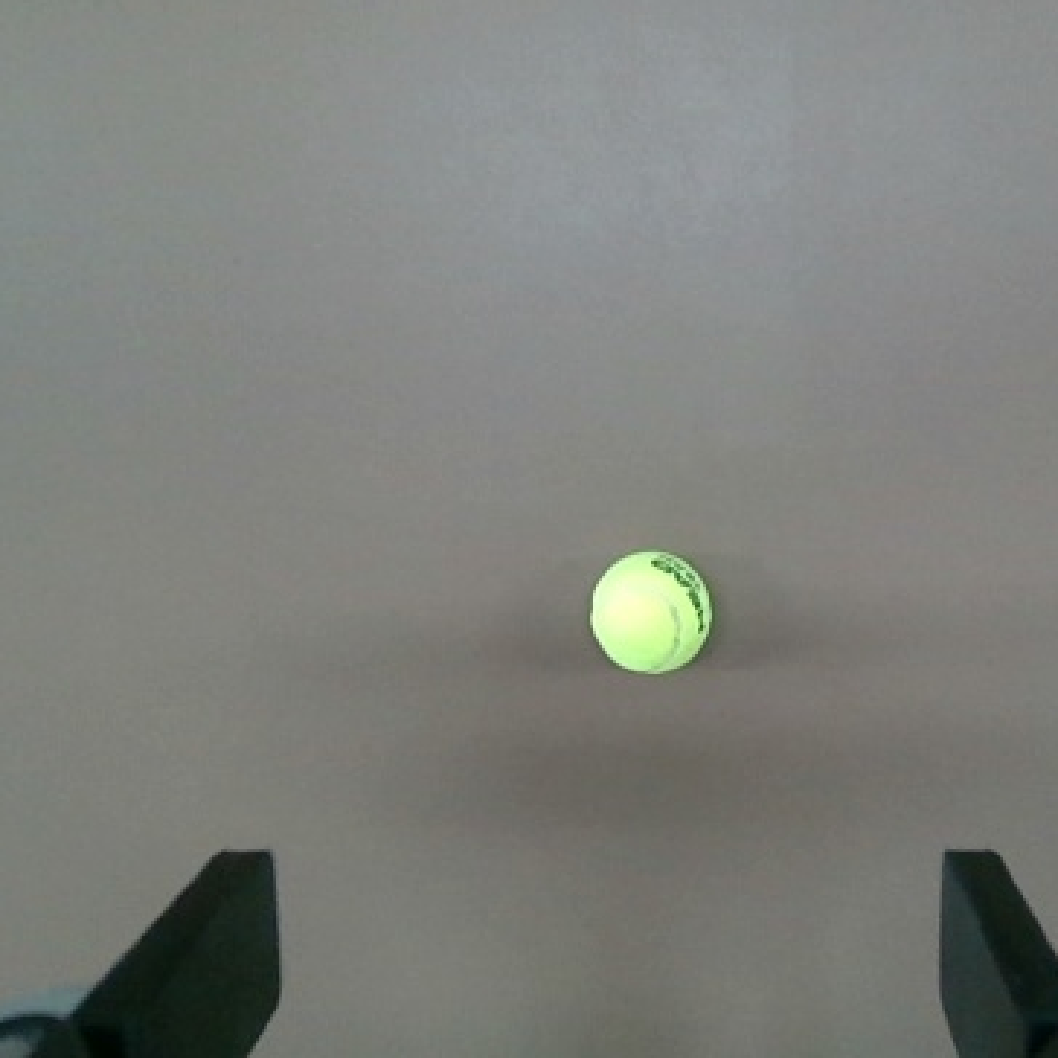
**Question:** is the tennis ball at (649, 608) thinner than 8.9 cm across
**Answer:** Yes

